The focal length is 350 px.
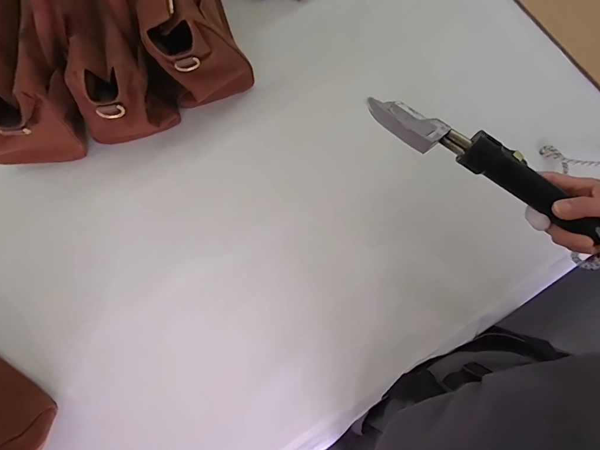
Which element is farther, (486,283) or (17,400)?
(486,283)

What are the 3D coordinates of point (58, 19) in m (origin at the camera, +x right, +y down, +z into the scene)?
(-0.261, -0.223, 0.377)

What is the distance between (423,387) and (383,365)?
9.5 centimetres

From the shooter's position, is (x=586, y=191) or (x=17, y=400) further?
(x=17, y=400)

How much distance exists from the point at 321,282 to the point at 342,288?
1.37 inches

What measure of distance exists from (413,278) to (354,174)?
18.0cm

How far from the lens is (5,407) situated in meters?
0.39

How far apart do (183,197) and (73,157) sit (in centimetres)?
17.3

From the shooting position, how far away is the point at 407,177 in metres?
0.50

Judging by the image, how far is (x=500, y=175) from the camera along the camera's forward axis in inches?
14.15

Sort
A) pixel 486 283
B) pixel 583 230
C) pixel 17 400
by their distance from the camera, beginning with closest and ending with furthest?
1. pixel 583 230
2. pixel 17 400
3. pixel 486 283

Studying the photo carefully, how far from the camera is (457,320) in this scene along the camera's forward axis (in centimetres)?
49.2

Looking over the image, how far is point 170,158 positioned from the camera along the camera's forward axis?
514 mm

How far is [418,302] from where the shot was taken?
0.51 m

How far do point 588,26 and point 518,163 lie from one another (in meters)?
0.57

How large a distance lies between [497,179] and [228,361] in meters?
0.41

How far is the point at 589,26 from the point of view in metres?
0.67

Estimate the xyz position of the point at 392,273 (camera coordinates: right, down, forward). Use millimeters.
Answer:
(141, 74, 526)

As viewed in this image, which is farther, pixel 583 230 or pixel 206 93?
pixel 206 93

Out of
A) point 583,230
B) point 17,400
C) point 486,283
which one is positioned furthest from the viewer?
point 486,283

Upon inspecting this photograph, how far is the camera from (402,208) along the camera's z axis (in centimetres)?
51.4

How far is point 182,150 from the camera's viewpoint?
52.0 centimetres

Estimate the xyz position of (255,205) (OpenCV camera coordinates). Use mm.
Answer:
(-67, -29, 530)
